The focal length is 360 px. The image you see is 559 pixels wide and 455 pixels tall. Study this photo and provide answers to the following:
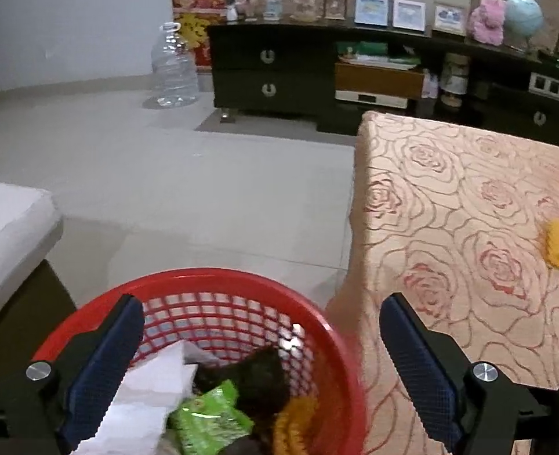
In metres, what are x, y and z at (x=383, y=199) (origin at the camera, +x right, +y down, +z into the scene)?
(0.123, -0.032, 0.412)

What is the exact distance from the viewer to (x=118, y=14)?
1.678m

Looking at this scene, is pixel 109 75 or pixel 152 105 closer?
pixel 152 105

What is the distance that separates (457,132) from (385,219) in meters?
0.307

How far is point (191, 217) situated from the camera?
1029 mm

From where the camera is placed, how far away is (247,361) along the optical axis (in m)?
0.243

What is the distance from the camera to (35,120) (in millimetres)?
1733

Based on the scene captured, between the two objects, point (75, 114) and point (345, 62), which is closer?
point (345, 62)

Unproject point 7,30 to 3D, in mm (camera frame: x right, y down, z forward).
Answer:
(-2060, -1475, 1825)

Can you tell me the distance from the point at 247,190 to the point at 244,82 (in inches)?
20.31

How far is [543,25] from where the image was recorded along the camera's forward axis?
1167 millimetres

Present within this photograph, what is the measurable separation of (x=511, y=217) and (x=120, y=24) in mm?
2160

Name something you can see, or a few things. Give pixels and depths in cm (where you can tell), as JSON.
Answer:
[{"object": "green wrapper", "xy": [208, 431], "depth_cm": 19.9}, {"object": "large water bottle", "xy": [173, 65]}, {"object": "dark TV cabinet", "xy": [272, 71], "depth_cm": 130.1}, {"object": "red mesh basket", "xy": [307, 303]}]

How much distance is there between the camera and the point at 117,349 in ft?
0.294

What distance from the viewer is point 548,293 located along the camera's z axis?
0.956 ft

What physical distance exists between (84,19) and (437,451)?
2479 mm

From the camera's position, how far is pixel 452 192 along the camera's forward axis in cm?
42.4

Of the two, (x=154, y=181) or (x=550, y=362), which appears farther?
(x=154, y=181)
